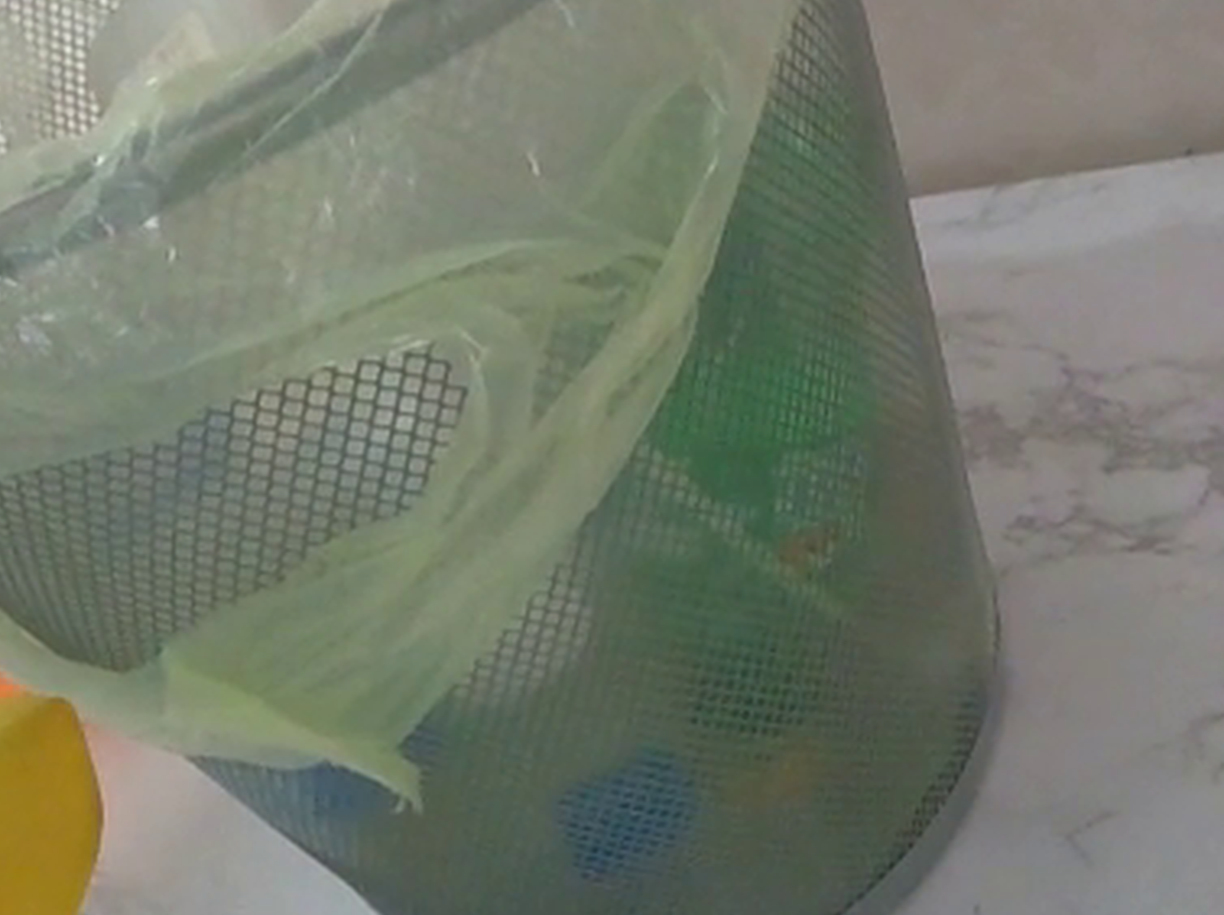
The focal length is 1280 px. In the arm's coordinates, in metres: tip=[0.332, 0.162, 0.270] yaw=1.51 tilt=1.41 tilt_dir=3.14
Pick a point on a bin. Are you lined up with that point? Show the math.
Bin: at (650, 559)
Going straight down, the gripper lands: below the picture
Offset right in the picture ≈ -0.046 m
Offset up in the picture ≈ 0.113 m
Picture right, in the arm's axes = (cos(yaw), sin(yaw)) = (cos(1.51), sin(1.51)) = (0.061, 0.998)
Picture up, in the arm's axes = (-sin(yaw), cos(yaw)) = (-0.998, 0.061)
Move = offset right × picture right + offset up × picture up = -0.046 × (0.061, 0.998) + 0.113 × (-0.998, 0.061) = (-0.116, -0.039) m
Goal = tip + move = (0.332, 0.162) + (-0.116, -0.039) = (0.216, 0.123) m
Length of the move = √((-0.116)² + (-0.039)²) = 0.122 m
Lined up (within 0.02 m)? 0.122 ≥ 0.02, so no
